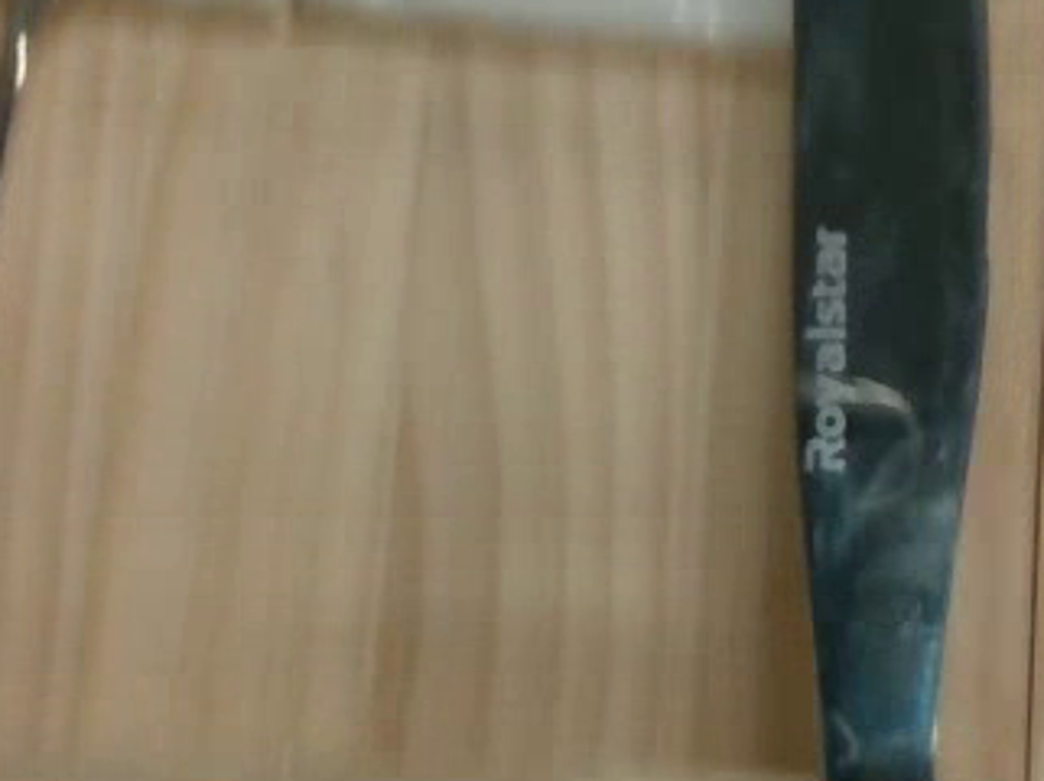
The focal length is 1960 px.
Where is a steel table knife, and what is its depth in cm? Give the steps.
Pixel: (889, 248)
Endpoints: (798, 410), (974, 410)
Size in pixels = 974 - 798 = 176 px
Actual size ~ 1.6 cm
Distance from the camera = focal length * actual size / size in pixels = 1960 * 1.6 / 176 = 17.8 cm
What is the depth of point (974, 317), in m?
0.18
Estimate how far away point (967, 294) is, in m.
0.18
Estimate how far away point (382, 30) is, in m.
0.42
